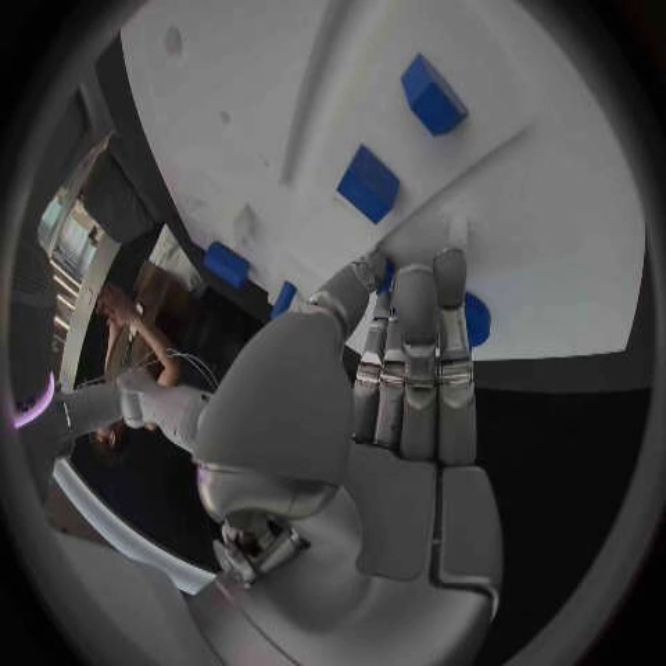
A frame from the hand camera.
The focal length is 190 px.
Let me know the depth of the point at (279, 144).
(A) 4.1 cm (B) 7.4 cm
B

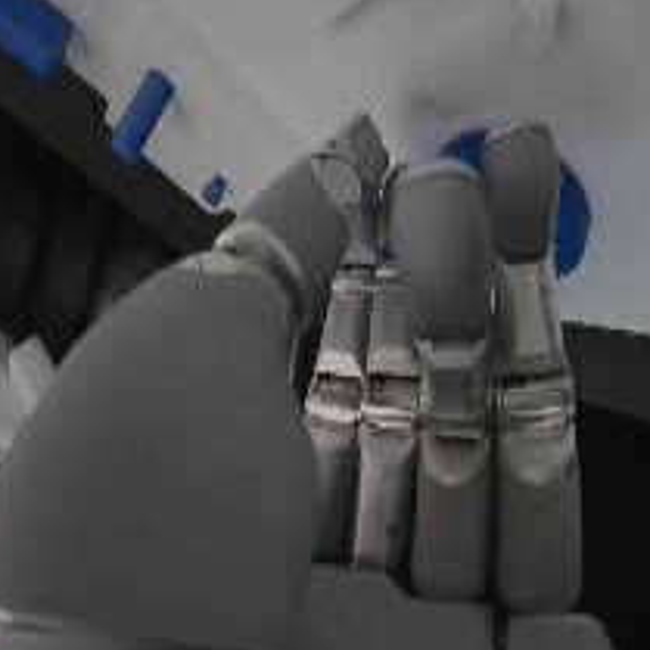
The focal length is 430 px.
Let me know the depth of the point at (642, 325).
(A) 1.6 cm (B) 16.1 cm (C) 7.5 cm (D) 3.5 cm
B

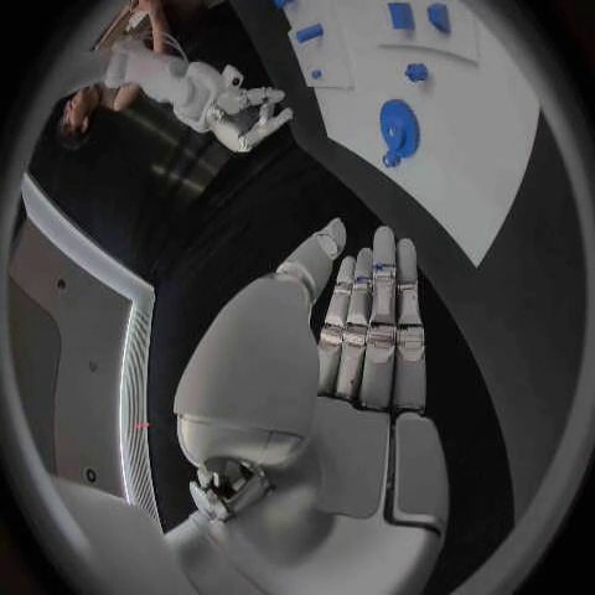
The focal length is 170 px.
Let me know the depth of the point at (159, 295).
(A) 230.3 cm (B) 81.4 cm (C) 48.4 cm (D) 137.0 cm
D

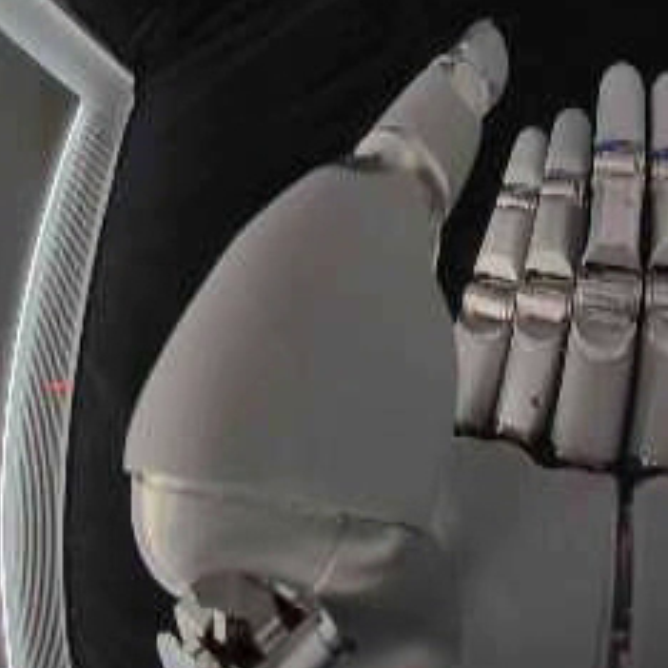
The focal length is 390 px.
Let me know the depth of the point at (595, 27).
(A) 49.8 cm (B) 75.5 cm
A

